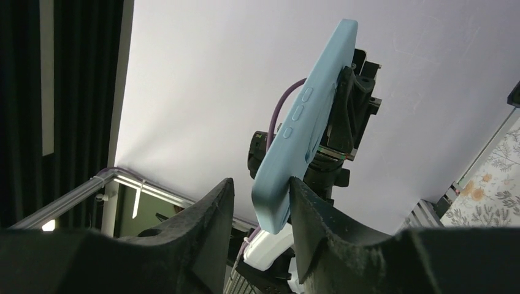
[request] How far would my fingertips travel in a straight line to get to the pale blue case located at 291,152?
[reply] Estimated at 2.8 cm.
